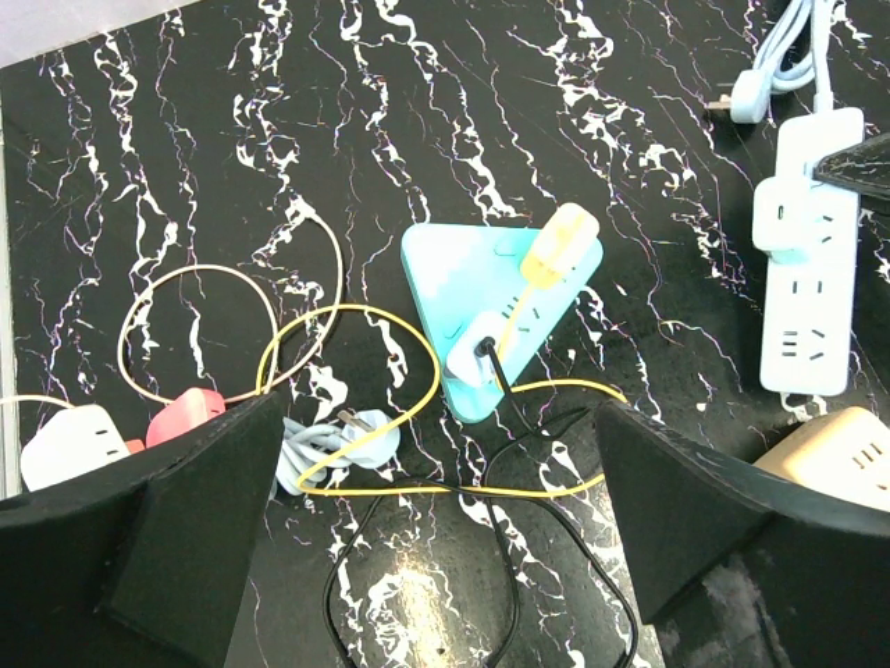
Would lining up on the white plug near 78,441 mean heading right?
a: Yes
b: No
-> b
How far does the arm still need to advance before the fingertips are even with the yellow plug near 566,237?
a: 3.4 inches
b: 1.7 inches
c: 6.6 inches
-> c
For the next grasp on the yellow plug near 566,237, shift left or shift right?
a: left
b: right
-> b
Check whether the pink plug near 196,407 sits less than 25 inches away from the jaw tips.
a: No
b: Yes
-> b
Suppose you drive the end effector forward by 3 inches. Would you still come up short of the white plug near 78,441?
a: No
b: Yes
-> a
